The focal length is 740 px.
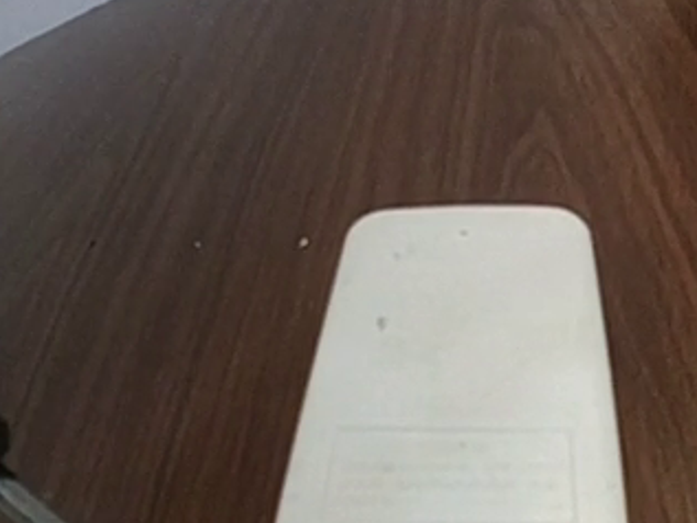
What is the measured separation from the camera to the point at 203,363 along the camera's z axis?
0.621 feet

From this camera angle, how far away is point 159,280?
0.750 feet

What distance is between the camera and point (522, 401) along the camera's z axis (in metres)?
0.117

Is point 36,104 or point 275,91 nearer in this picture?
point 275,91

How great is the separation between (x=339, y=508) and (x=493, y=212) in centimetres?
7.8

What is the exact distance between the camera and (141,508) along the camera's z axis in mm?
159

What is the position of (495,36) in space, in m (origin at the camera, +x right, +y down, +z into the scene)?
(0.055, -0.087, 0.271)

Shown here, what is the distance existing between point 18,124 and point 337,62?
25.2 cm

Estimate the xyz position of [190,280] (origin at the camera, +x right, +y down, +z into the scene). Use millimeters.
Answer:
(-48, 5, 221)

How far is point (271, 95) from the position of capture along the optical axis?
0.303m

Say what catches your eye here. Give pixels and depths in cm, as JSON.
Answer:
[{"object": "remote", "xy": [462, 466], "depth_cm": 10.9}]

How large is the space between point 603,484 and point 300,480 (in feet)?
0.154

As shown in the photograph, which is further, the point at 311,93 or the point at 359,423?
the point at 311,93

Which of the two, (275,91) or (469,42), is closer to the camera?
(469,42)

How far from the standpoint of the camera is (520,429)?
0.112m

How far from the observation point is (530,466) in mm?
106

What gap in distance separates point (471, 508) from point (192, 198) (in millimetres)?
184

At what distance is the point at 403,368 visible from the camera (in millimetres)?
128
